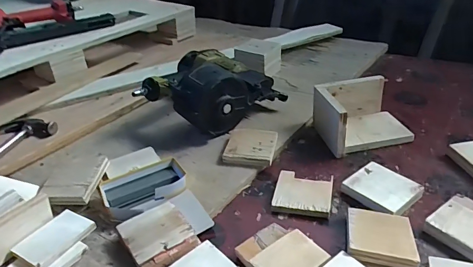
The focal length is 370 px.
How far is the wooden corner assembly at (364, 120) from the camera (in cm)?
71.2
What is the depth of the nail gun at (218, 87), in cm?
79.5
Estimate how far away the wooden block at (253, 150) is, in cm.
69.7
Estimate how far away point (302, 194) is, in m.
0.577
